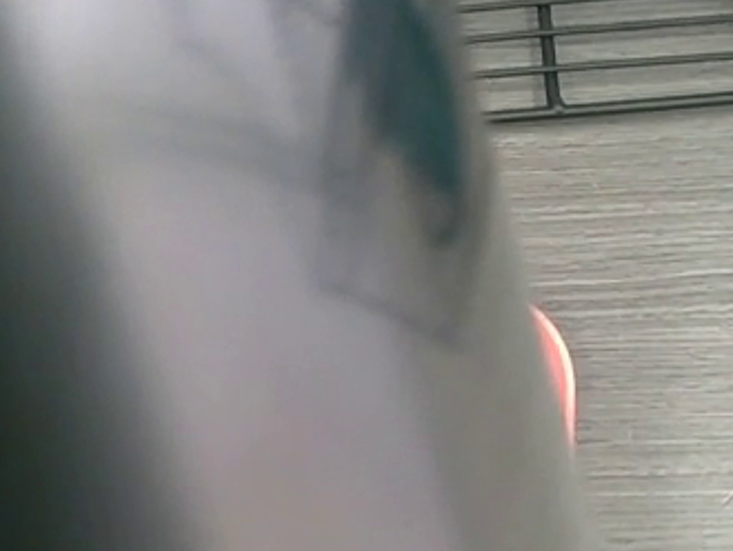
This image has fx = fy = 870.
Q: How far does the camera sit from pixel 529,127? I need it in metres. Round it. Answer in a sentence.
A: Pixel 529,127 lies at roughly 0.32 m from the camera.
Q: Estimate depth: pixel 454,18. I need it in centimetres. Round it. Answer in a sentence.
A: The depth of pixel 454,18 is 34 cm.
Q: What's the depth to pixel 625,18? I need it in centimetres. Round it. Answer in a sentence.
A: The estimated depth of pixel 625,18 from the camera is 33 cm.
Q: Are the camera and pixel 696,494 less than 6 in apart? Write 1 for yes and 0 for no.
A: 0
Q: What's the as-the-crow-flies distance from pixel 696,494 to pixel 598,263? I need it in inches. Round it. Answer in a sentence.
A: The real-world distance between pixel 696,494 and pixel 598,263 is approximately 3 in.
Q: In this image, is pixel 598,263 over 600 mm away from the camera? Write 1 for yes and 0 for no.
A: 0
